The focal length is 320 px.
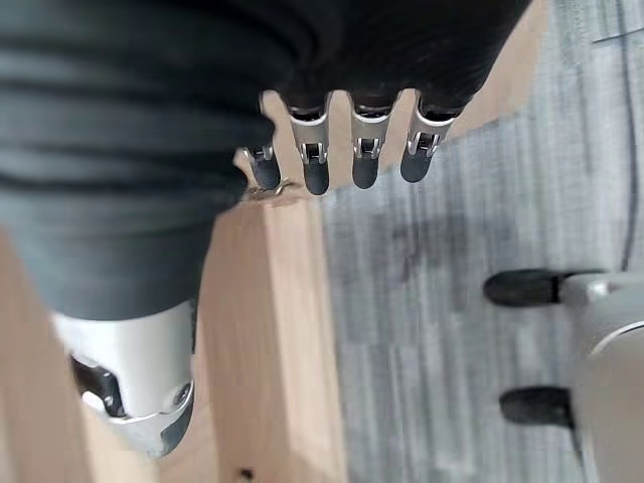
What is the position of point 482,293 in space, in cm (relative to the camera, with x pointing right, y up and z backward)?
(32.1, -6.9, -57.9)

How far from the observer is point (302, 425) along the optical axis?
69.7 cm

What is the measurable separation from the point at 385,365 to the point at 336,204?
360 millimetres

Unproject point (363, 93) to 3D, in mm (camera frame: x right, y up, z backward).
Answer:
(17, 47, -92)

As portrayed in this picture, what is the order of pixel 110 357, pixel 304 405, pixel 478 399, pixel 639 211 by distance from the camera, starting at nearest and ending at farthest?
pixel 110 357, pixel 639 211, pixel 478 399, pixel 304 405

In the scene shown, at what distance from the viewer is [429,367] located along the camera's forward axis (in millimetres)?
631

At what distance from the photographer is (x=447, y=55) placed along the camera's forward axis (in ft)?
0.24

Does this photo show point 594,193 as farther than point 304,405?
No

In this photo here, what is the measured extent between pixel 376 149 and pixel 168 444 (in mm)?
150

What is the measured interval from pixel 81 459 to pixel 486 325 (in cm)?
63.8

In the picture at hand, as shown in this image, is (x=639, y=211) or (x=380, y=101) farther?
(x=639, y=211)

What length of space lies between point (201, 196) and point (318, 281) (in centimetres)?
63.5

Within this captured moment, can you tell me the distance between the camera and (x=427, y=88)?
90 mm

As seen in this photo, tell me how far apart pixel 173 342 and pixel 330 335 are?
66.8 centimetres

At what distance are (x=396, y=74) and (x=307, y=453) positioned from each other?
779 mm

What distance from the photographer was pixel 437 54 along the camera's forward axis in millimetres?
74

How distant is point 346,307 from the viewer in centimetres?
70.5

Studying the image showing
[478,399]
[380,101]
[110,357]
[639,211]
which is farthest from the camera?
[478,399]

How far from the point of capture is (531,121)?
1.726ft

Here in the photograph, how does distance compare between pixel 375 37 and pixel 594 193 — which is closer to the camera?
pixel 375 37

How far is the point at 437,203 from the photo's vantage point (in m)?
0.60

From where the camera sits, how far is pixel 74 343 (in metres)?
0.06

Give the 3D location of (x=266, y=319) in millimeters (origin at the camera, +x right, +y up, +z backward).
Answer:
(-89, -145, -716)
